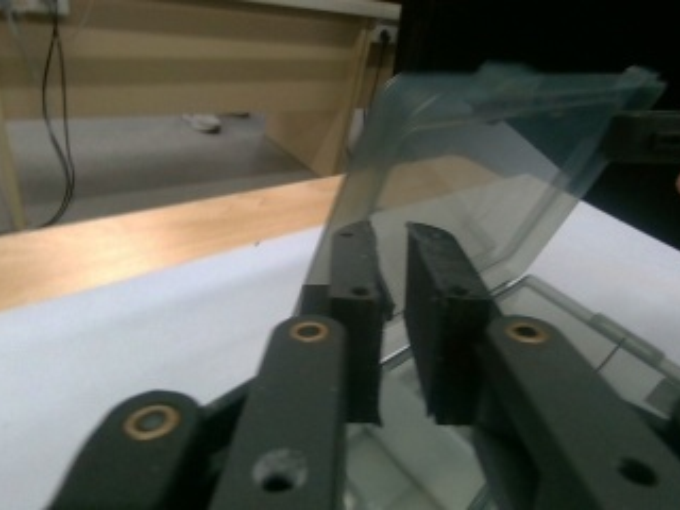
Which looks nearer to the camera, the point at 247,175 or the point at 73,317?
the point at 73,317

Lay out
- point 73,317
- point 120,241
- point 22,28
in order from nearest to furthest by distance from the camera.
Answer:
point 73,317 < point 120,241 < point 22,28

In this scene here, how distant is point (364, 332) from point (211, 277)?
0.234m

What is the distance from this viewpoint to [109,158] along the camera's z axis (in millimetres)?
1785

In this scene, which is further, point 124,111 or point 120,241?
point 124,111

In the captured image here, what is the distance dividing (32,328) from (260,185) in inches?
64.19

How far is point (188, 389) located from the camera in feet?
0.736

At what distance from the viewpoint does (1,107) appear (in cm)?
117.0

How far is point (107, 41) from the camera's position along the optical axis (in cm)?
119.7

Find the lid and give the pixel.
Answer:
(508, 160)

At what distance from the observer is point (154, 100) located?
1358mm

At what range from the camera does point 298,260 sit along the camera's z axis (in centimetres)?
33.0

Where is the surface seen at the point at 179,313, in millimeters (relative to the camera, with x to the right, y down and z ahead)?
(-92, 34, 265)

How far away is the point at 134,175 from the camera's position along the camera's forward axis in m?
1.713

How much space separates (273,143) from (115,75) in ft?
3.231

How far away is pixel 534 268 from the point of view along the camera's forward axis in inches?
15.15

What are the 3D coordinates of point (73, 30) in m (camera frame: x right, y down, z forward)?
(-0.669, -0.563, 1.144)

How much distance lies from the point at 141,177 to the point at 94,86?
508mm
